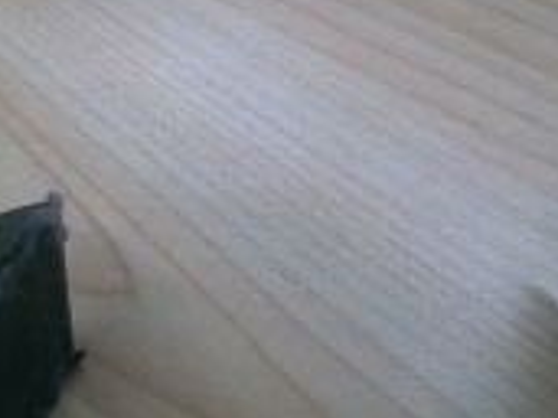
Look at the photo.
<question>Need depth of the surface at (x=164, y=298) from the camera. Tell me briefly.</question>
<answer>11.3 centimeters or so.</answer>
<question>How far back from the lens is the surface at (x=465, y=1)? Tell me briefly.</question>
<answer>Its depth is about 14.2 centimeters.</answer>
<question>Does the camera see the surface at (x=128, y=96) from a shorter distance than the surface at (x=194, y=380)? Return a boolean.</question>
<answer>False</answer>
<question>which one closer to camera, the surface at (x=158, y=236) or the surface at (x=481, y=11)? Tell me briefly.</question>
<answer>The surface at (x=158, y=236), by the look of it.</answer>
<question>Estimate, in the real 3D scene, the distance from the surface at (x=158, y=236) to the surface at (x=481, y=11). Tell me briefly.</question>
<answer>Estimated: 7.8 centimeters.</answer>
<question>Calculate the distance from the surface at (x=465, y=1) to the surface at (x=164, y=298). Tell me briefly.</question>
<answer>My estimate is 8.4 centimeters.</answer>
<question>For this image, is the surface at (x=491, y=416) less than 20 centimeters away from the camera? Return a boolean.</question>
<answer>True</answer>
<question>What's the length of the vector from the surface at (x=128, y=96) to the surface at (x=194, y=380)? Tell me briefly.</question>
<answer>roughly 5.5 centimeters</answer>
